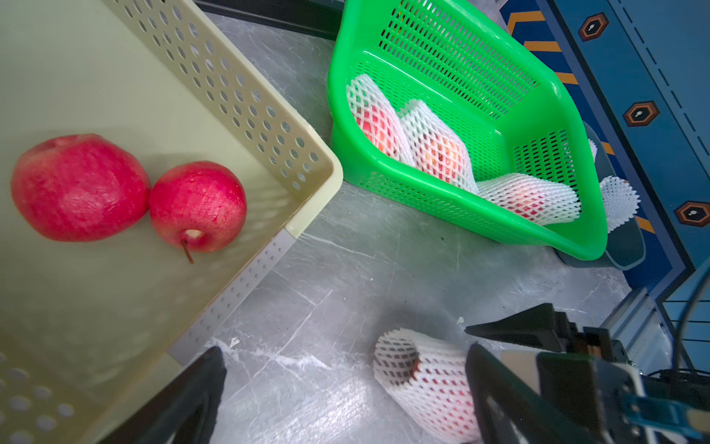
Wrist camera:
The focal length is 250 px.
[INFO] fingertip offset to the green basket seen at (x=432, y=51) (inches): 4.7 to the right, then 4.9 up, then 13.4 forward
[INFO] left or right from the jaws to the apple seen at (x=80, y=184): left
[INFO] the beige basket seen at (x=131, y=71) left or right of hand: left
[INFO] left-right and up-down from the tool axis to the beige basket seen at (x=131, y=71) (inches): 7.3 to the left, then 3.8 up
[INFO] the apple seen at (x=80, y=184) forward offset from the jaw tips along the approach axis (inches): 2.6
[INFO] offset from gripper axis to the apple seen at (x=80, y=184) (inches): 5.7 to the left, then 1.7 up
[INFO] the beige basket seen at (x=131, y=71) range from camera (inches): 8.4
